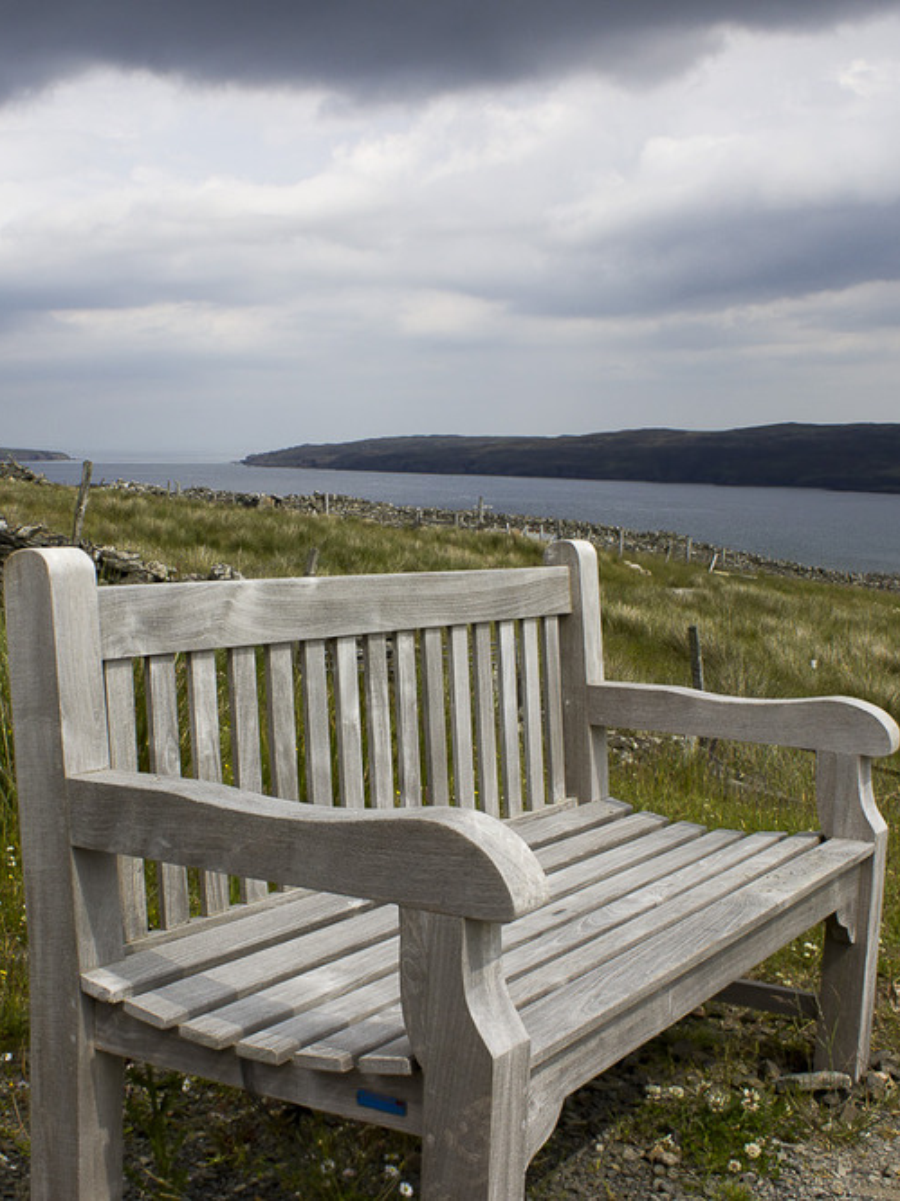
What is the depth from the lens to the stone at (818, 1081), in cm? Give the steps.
Edge pixels: (774, 1083), (852, 1079)
Actual size across the view ≈ 18.1 cm
Apparent size = √((852 - 774)² + (1083 - 1079)²) = 78 px
Focal length ≈ 1160 px
Distance = focal length × actual size / apparent size = 1160 × 18.1 / 78 = 269.2 cm
